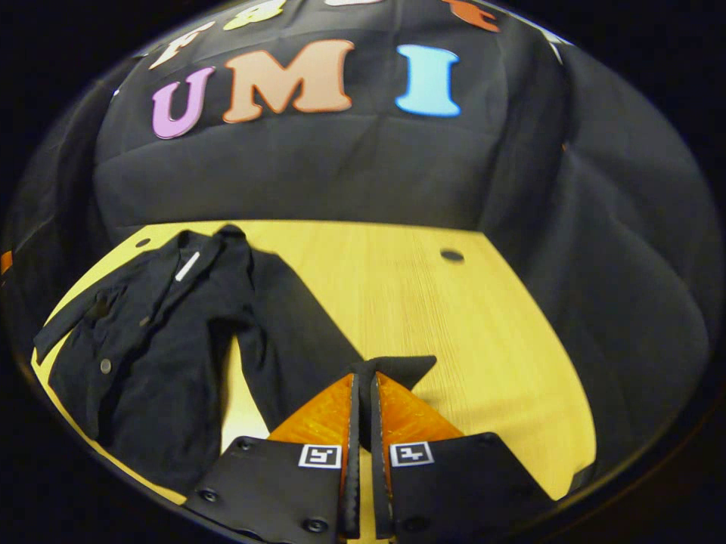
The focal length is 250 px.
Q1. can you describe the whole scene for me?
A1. it's a wide fisheye view over a wooden table with black fabric hung behind and around it. colourful letters are stuck on the fabric, and a dark garment with buttons lies on the left side of the table. a gripper with orange and black fingers reaches in from the bottom.

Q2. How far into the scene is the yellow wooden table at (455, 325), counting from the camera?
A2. ~33 cm

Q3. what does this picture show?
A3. a robot gripper is holding the sleeve of a dark jacket laid out on a light wooden table.

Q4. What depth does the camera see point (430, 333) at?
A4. ~32 cm

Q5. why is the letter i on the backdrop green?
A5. it's not green, it's light blue

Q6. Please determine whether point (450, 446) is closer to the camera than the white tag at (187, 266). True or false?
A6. True

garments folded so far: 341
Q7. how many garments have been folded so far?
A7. 341 garments

